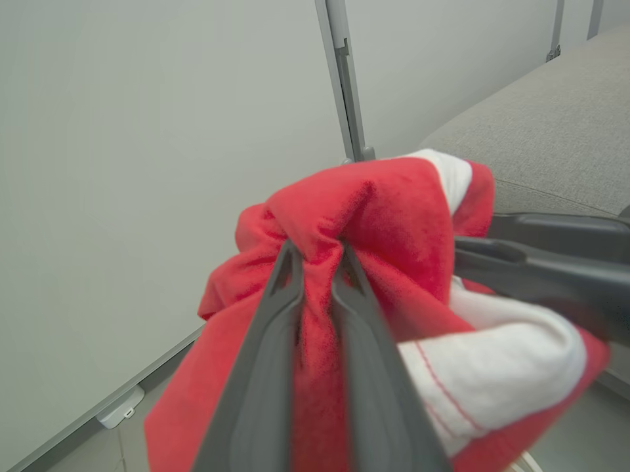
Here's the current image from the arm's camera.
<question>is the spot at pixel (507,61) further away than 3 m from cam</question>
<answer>No.</answer>
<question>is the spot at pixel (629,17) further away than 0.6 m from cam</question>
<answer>Yes.</answer>
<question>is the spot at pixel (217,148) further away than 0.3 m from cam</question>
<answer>Yes.</answer>
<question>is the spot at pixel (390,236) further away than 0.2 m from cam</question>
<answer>No.</answer>
